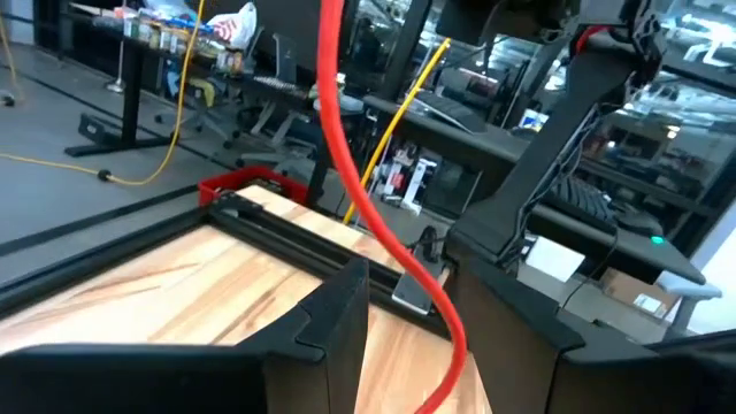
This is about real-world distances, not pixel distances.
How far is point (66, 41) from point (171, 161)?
2.326 metres

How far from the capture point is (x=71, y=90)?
3.057 meters

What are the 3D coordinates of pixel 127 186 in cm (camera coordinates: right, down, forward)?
(-134.4, -13.1, 202.9)

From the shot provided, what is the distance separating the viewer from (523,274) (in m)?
2.748

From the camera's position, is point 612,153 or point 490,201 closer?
point 490,201

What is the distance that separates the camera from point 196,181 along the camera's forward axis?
2.382 metres

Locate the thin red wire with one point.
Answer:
(374, 219)

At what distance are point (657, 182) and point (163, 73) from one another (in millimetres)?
4351

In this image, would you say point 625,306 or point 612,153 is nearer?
point 625,306

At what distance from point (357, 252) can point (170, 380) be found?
0.522m

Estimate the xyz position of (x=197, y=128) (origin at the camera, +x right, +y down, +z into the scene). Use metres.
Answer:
(-1.481, -0.700, 3.146)

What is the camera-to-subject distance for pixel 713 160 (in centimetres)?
288.9

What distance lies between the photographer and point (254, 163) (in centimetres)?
280.4

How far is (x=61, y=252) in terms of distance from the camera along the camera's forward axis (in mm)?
1445

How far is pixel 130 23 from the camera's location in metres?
1.798

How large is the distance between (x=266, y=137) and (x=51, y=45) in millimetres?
2788

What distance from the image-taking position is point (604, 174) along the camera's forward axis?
3278 mm

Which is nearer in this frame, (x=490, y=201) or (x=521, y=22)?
(x=521, y=22)
